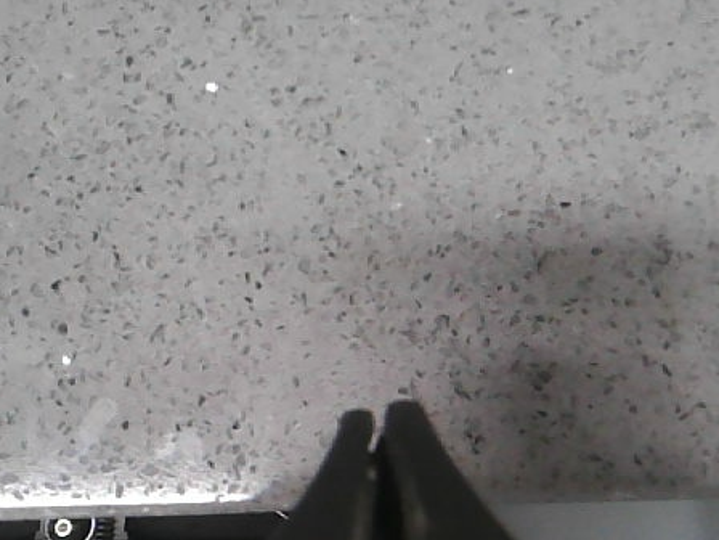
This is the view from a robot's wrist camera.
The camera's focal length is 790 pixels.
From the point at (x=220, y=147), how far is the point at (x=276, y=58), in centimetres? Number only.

2.9

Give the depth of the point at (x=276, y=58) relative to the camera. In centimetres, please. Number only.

21.4

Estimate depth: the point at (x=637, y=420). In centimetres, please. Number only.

19.9

